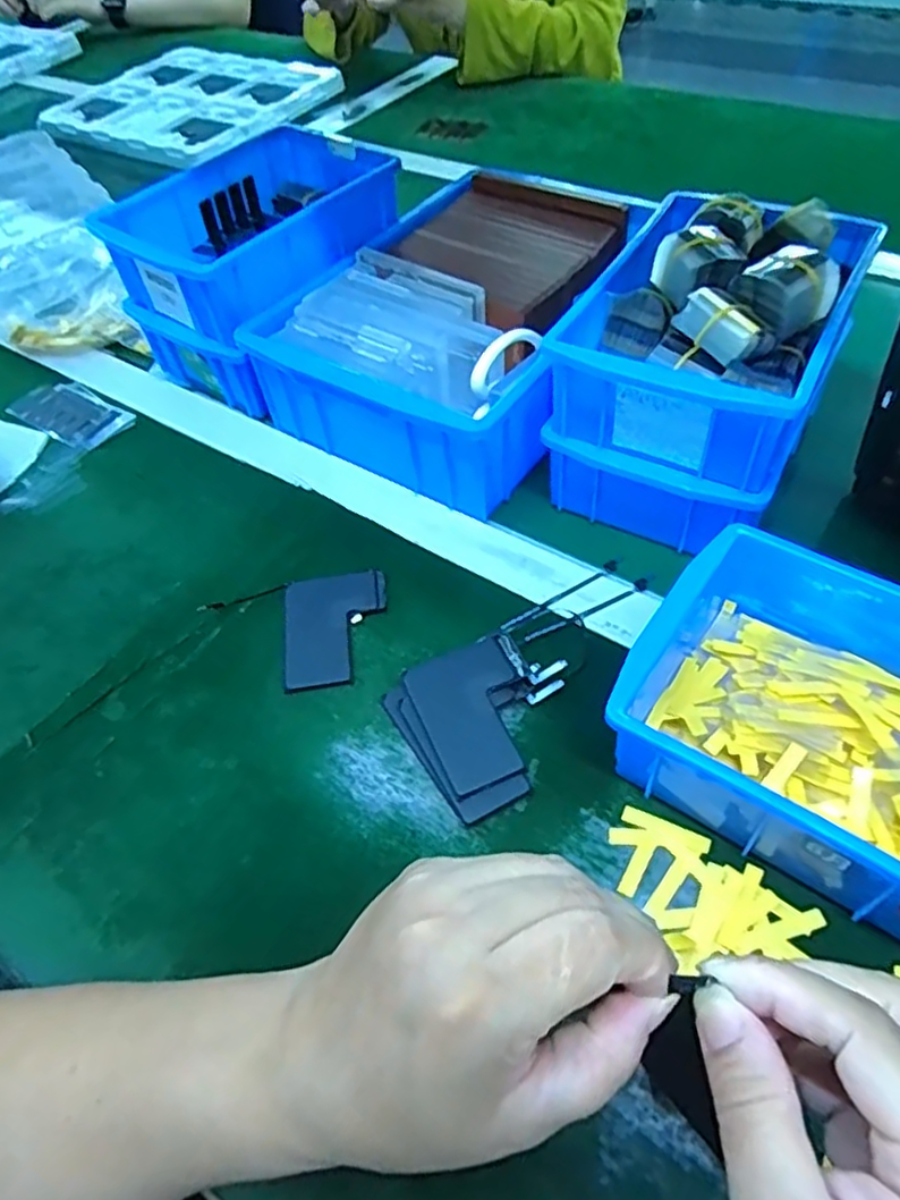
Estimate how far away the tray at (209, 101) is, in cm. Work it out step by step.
Endpoints: (40, 125), (343, 79)
Real span ≈ 41.0 cm
Span in pixels = √((343 - 40)² + (125 - 79)²) = 306 px
Focal length ≈ 720 px
Depth = focal length × real span / span in pixels = 720 × 41.0 / 306 = 96.5 cm
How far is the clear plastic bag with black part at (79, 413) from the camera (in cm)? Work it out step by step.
Endpoints: (6, 409), (135, 422)
Real span ≈ 10.2 cm
Span in pixels = √((135 - 6)² + (422 - 409)²) = 130 px
Depth = focal length × real span / span in pixels = 720 × 10.2 / 130 = 56.5 cm
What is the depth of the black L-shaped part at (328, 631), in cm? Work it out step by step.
Endpoints: (335, 575), (335, 685)
Real span ≈ 6.3 cm
Span in pixels = 685 - 575 = 110 px
Depth = focal length × real span / span in pixels = 720 × 6.3 / 110 = 41.2 cm
